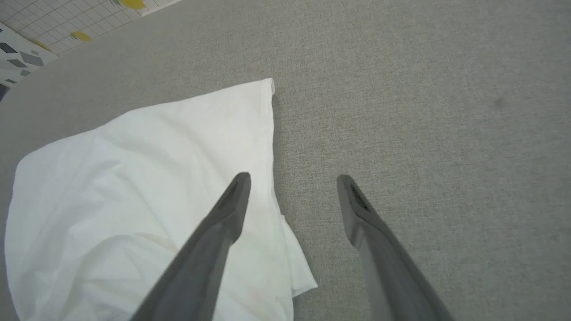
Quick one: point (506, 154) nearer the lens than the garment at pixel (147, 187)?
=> yes
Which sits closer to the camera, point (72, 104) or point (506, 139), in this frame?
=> Comparing point (72, 104) and point (506, 139), the smaller distance from the camera belongs to point (506, 139).
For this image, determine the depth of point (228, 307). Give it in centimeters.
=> The distance between the lens and point (228, 307) is 16 cm.
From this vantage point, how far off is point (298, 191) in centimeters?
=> The image puts point (298, 191) at a depth of 18 cm.
